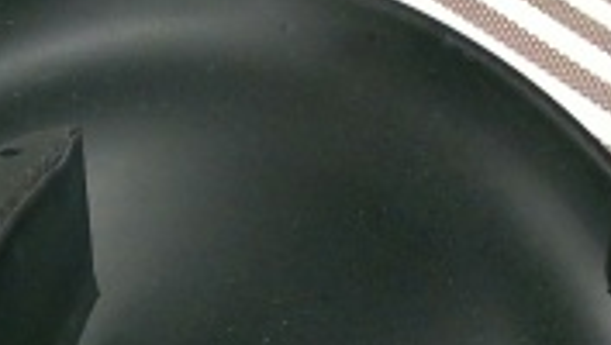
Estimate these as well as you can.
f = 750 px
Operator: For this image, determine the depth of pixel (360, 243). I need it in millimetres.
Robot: 163
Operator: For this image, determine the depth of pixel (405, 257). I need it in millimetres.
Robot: 165
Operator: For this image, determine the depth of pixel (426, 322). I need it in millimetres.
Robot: 160
